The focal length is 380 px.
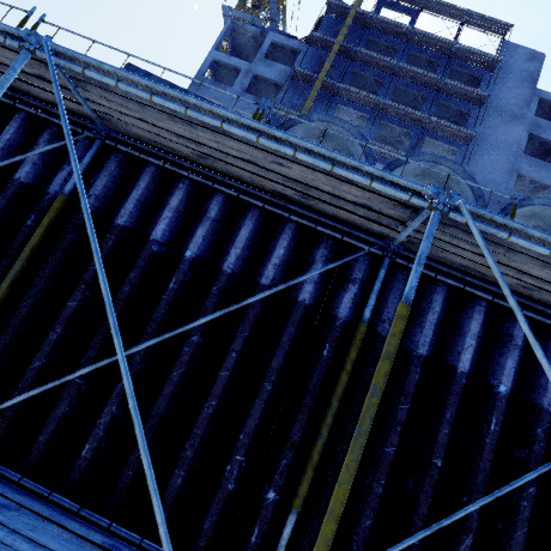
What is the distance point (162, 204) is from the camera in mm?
5018

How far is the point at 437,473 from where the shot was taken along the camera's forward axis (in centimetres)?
423

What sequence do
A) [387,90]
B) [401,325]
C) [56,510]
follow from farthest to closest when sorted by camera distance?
[387,90], [56,510], [401,325]

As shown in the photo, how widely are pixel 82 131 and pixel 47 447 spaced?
12.5 ft

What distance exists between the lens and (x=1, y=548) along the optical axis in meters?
3.22

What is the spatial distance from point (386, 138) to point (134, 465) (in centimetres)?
3577

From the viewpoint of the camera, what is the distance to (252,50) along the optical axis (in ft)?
121

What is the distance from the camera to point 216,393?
441 cm

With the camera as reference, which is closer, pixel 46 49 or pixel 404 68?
pixel 46 49

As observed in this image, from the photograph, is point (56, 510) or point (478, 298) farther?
point (478, 298)

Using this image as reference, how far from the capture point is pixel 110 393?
14.6 ft

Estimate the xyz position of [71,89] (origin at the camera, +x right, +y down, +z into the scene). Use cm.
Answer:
(-226, -208, 417)

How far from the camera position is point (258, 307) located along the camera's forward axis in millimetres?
4614

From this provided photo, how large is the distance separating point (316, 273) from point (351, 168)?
157cm

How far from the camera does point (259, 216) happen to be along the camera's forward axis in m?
4.88

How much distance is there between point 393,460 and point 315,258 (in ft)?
7.88

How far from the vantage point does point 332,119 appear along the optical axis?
5758 mm

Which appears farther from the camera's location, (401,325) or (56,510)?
(56,510)

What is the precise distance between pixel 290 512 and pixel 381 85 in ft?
123

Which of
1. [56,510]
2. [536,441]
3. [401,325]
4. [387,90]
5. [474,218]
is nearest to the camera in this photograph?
[401,325]

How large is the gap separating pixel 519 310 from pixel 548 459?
261 cm

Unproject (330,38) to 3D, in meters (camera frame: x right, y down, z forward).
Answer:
(4.72, -20.53, 31.73)

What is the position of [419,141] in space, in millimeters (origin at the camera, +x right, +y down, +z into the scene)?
(11457, -10681, 29495)
